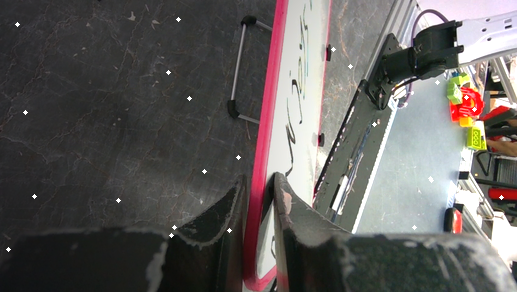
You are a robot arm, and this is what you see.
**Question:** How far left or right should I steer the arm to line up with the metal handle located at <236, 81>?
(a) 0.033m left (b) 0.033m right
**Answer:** a

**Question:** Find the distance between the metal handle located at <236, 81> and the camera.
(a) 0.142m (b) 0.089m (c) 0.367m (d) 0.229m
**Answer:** c

